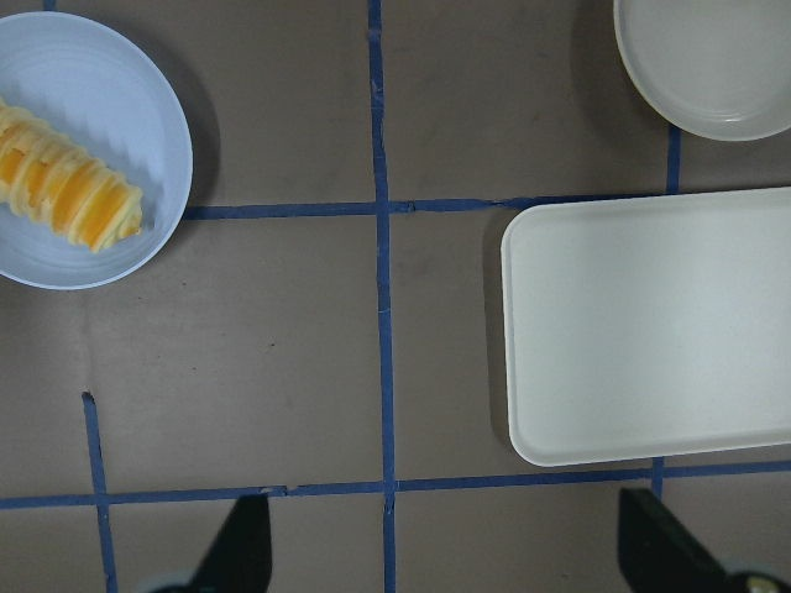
> What vertical jog, in the end effector's frame, puts the fingertips in line with the plate at pixel [72, 71] in millimetres? Answer in JSON. Use signs: + is up.
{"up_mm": 203}
> Distance from the jaw tips to the plate at pixel [72, 71] along the approach axis in millimetres? Answer in JSON.
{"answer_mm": 292}
> What's the horizontal offset of the plate at pixel [72, 71] from the tool tip in this view in millimetres? Answer in JSON. Use signs: + is right.
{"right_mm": -260}
